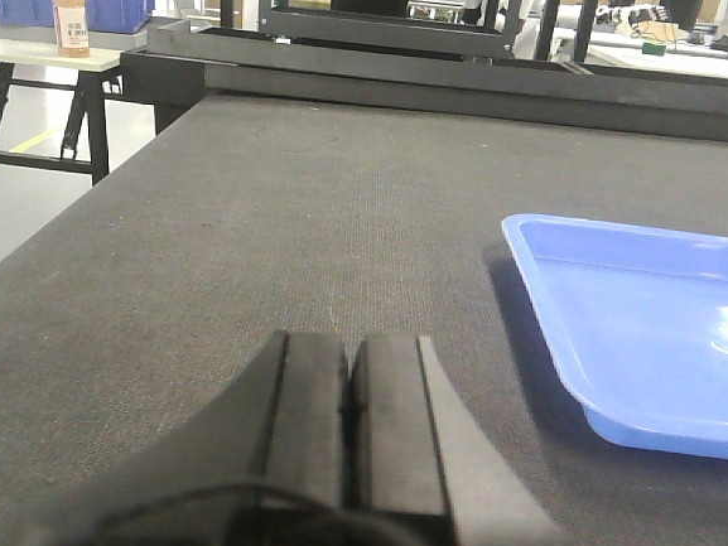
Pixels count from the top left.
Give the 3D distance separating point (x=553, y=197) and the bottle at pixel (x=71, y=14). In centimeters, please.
75.0
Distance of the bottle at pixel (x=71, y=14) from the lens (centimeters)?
91.5
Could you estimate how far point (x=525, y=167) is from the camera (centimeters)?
77.2
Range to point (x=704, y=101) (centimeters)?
94.4
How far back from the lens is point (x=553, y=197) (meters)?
0.678
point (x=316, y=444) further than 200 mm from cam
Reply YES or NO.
NO
